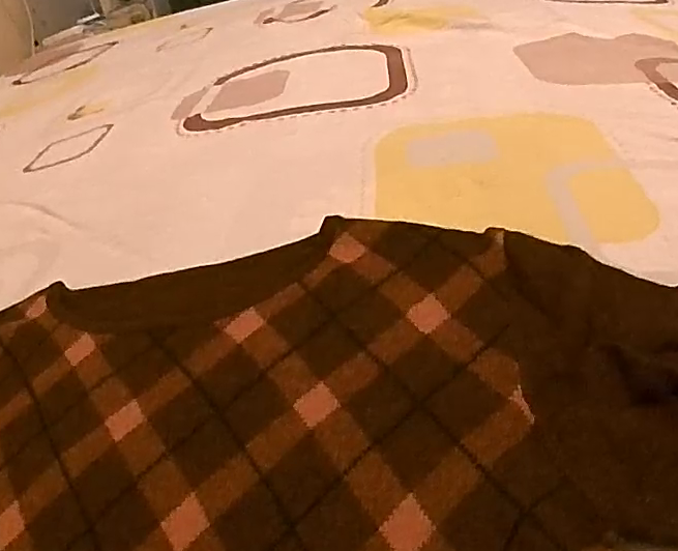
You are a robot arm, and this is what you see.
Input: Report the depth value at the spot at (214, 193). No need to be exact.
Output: Approx. 0.48 m.
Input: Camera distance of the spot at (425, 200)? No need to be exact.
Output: Approx. 0.40 m.
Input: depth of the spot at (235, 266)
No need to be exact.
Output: Approx. 0.37 m.
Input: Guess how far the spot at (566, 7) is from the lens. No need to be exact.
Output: Approx. 0.84 m.
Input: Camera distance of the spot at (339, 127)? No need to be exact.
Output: Approx. 0.54 m.
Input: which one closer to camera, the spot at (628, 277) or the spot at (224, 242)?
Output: The spot at (628, 277).
